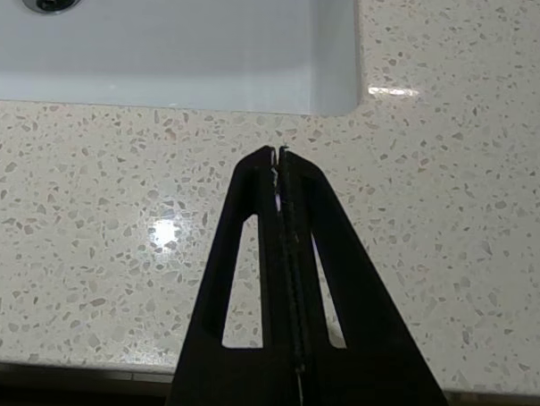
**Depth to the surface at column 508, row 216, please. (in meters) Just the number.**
0.223

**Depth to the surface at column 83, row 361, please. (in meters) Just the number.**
0.185

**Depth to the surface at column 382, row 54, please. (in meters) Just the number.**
0.261

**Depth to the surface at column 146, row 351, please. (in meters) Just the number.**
0.187

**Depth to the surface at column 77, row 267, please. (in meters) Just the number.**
0.203

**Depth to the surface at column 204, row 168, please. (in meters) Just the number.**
0.230

